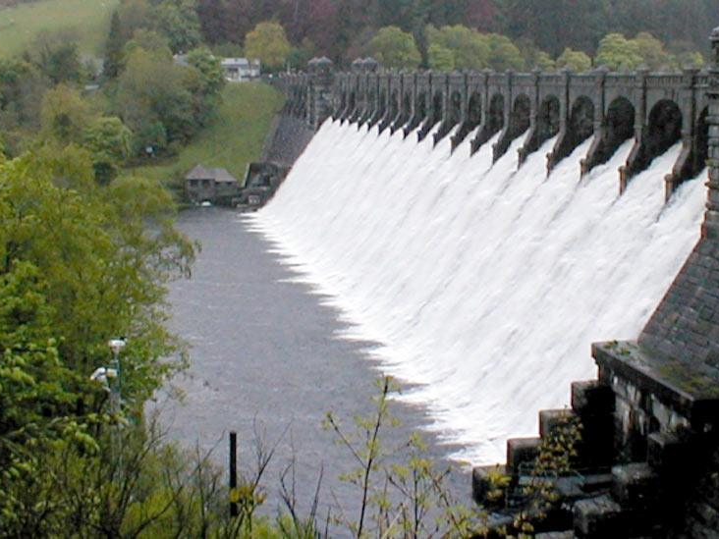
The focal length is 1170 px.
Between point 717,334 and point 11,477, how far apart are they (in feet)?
41.0

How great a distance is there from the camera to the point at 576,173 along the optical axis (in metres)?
44.9

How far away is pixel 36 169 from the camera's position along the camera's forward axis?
3161 centimetres

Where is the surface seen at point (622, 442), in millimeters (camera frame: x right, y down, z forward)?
(4657, 3065, 20840)

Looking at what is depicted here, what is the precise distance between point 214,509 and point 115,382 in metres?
3.65

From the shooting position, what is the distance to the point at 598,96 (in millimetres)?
44927

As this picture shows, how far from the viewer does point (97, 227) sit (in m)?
32.3

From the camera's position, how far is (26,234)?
29.1 m

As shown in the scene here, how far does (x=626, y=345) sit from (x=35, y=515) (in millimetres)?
12078

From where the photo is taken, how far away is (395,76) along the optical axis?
79.4 metres

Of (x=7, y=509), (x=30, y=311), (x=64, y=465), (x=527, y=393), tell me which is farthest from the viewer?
(x=527, y=393)

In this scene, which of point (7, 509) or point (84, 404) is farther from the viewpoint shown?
point (84, 404)

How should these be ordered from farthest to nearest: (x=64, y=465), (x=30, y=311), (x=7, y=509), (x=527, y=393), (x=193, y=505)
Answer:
(x=527, y=393) → (x=30, y=311) → (x=193, y=505) → (x=64, y=465) → (x=7, y=509)

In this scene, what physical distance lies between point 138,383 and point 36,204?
5515 mm

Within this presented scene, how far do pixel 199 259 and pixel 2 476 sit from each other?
56.2 m

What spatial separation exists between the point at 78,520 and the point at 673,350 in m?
11.8

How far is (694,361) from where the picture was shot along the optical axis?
20.0 meters

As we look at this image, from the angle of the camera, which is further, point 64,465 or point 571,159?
point 571,159

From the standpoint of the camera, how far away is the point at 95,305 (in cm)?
3011

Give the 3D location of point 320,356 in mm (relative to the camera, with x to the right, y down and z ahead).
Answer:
(-1449, 3263, 43668)

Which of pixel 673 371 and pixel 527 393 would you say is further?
pixel 527 393

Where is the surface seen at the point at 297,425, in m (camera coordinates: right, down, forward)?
(-1.89, 4.74, 35.47)

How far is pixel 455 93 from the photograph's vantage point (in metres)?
65.9
